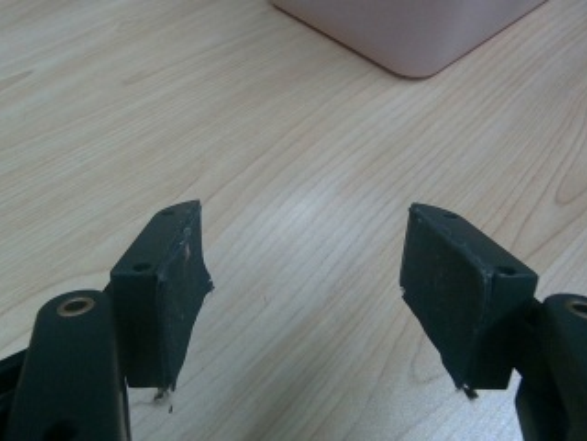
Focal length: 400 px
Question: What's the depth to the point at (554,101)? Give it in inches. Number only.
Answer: 9.3

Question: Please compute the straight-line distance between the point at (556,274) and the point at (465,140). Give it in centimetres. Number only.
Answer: 8.1

